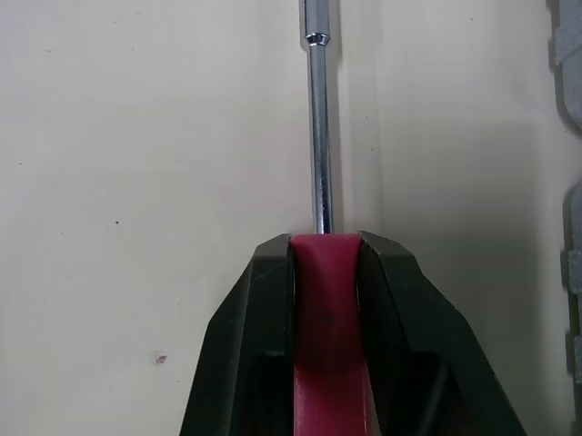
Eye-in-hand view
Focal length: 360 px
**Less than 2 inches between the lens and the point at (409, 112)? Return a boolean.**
false

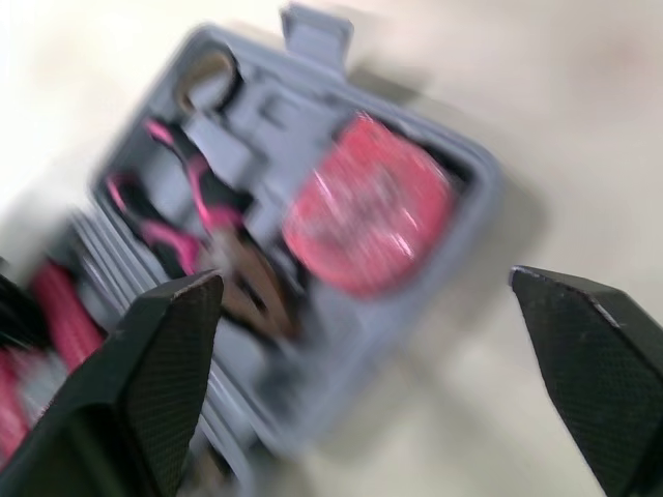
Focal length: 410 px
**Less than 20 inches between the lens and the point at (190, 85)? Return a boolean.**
true

